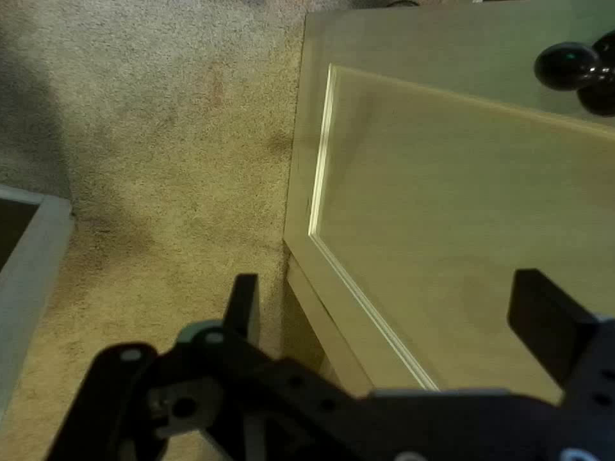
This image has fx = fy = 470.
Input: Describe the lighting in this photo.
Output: The lighting is dim and uneven, with a yellowish cast and shadowy areas.
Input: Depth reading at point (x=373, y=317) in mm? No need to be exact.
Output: 874
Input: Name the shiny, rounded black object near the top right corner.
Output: A knob
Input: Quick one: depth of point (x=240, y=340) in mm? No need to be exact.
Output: 114
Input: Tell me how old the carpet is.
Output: I can't tell the carpet's age from this photo.
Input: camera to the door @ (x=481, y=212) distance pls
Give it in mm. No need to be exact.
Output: 586
